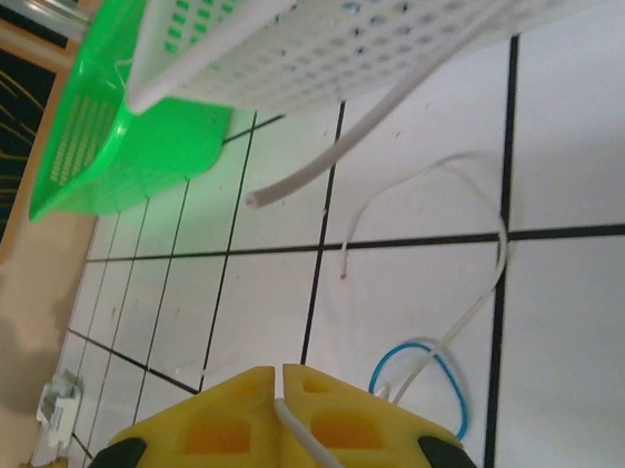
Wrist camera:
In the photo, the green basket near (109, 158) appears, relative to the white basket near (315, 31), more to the left.
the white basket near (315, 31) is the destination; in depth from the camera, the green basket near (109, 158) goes closer
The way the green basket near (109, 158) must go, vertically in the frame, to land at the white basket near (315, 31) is up.
